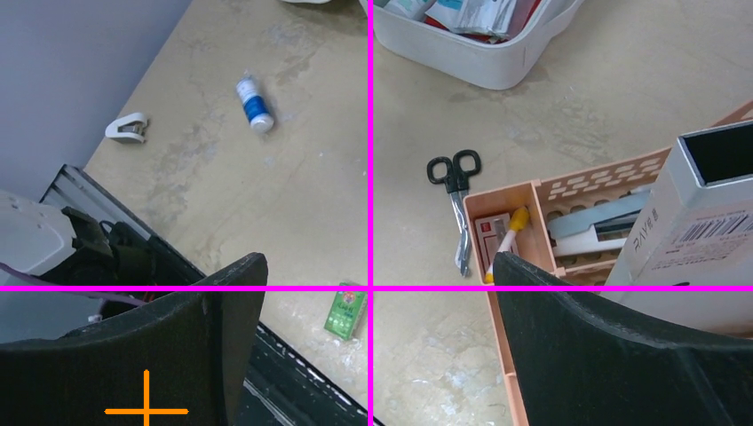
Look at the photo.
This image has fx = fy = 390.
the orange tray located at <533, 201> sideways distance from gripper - Right by 138 mm.
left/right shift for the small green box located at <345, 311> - Left by 42 mm.
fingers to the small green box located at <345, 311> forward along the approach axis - 112 mm.
